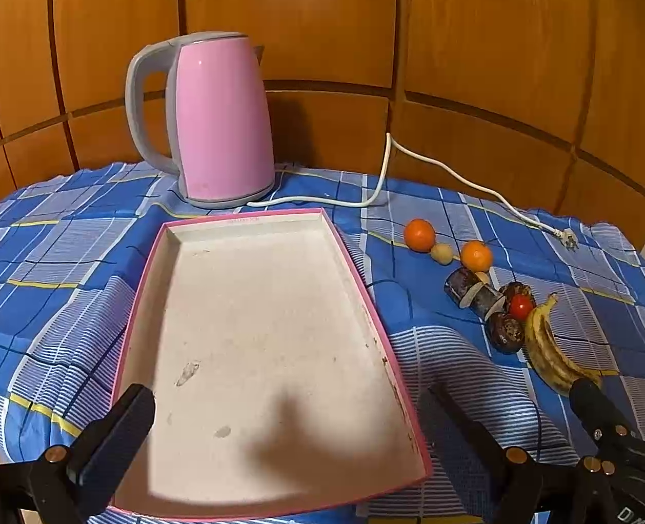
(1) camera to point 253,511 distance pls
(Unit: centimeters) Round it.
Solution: approximately 13 centimeters
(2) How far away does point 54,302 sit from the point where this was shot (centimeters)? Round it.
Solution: approximately 25 centimeters
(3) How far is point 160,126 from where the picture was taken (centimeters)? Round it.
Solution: approximately 55 centimeters
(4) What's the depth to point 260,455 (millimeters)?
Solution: approximately 164 millimeters
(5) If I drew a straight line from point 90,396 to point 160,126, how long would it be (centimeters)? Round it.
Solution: approximately 56 centimeters
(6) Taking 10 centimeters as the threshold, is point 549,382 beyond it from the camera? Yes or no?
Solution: yes
